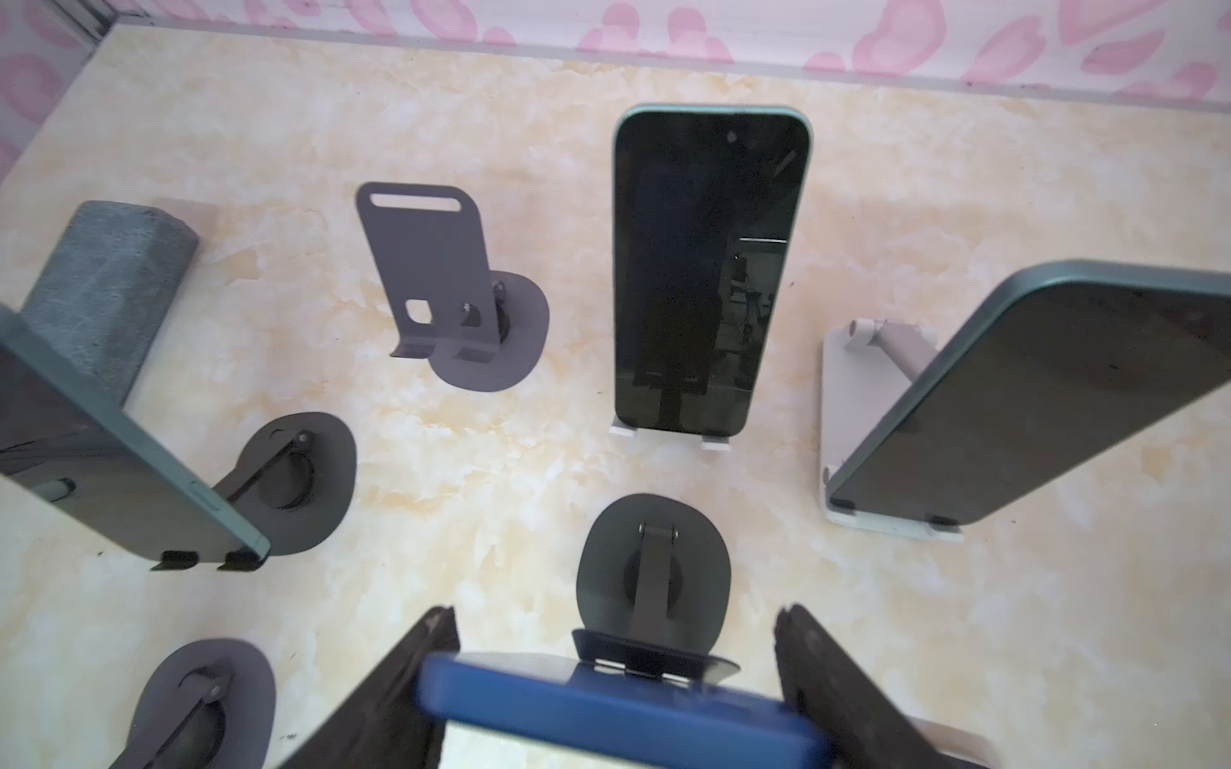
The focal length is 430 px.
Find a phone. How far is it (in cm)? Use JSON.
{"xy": [711, 166], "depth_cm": 15.7}
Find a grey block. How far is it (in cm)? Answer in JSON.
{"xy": [100, 297], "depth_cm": 28.7}
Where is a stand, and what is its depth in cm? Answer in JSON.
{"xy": [481, 329], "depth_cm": 23.3}
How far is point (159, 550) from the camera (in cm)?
21.2
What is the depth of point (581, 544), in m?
0.248
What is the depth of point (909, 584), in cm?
22.8
